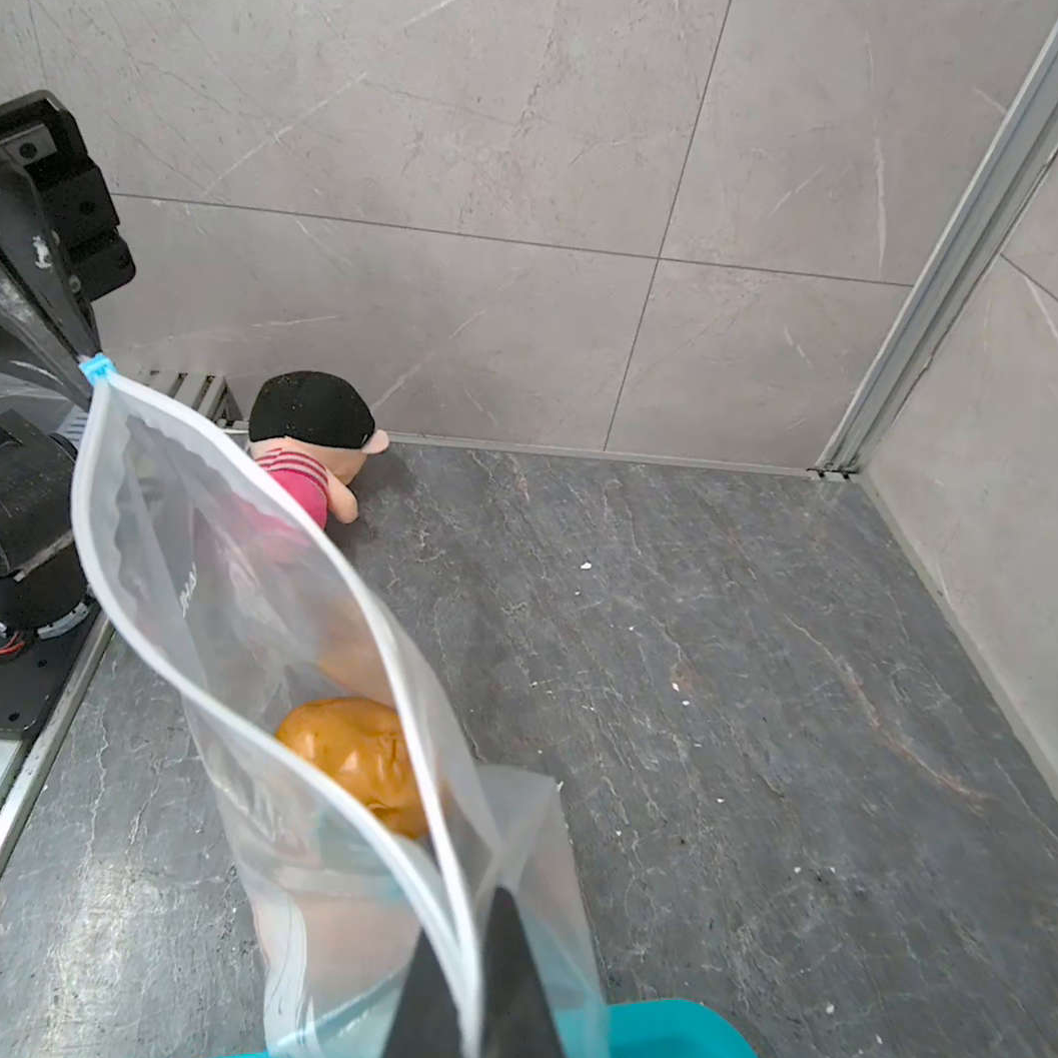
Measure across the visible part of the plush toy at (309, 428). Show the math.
Physical size ≈ 10.8 cm
Endpoints: (265, 384), (355, 475)
Size in the image = √((355 - 265)² + (475 - 384)²) = 128 px
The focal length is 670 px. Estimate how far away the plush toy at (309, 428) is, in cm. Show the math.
Distance = focal length · physical size / size in the image = 670 · 10.8 / 128 = 56.5 cm
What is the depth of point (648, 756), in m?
0.476
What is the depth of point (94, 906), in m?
0.377
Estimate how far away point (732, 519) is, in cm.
66.8
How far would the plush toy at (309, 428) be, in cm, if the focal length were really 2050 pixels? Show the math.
Distance = focal length · physical size / size in the image = 2050 · 10.8 / 128 = 173.0 cm
